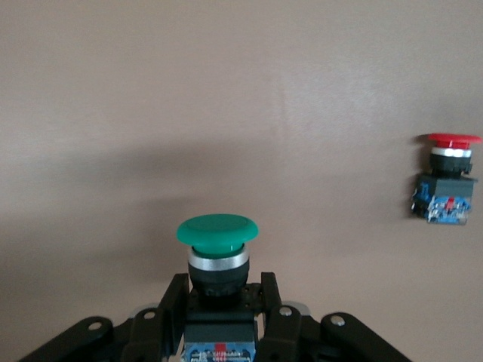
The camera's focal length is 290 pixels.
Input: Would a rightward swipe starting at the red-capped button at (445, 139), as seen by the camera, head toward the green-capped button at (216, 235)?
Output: no
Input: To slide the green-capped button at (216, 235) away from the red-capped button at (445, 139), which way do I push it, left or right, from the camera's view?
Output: left
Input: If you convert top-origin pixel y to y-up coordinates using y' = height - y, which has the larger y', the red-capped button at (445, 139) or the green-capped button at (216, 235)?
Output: the red-capped button
